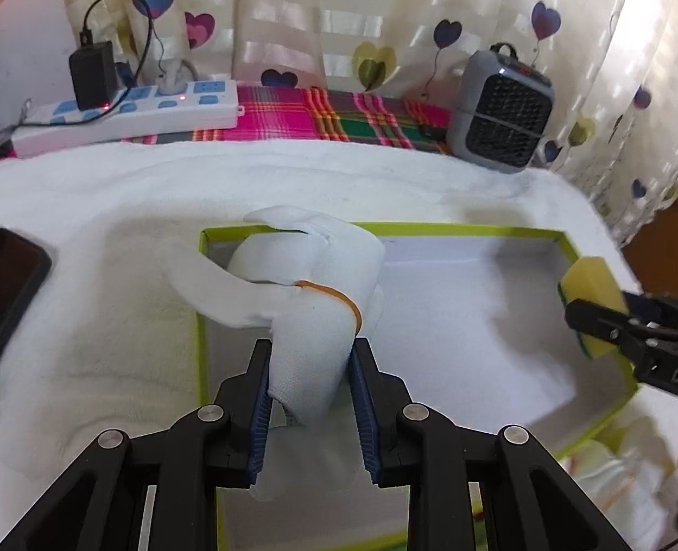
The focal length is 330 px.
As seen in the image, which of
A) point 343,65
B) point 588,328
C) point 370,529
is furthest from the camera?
point 343,65

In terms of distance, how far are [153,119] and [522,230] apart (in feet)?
1.107

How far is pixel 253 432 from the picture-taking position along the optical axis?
0.230 ft

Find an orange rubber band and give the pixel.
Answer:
[339, 296]

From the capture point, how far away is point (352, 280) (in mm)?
128

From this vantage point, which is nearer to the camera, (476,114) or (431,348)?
(431,348)

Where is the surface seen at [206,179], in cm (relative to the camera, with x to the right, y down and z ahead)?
(-9.9, -7.2, 22.8)

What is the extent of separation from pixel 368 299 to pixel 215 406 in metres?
0.073

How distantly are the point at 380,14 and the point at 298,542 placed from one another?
1.572ft

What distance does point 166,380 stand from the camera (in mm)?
141

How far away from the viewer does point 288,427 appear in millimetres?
93

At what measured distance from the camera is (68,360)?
5.03 inches

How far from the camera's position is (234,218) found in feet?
0.693

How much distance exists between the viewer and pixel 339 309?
11.6 cm

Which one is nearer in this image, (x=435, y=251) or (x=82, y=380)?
(x=82, y=380)

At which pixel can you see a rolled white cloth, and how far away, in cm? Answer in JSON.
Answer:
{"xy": [304, 305], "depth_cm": 11.6}

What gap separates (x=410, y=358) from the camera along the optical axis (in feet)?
0.580

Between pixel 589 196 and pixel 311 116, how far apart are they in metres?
0.829

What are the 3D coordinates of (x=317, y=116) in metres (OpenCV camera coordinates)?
(-0.022, -0.177, 0.343)
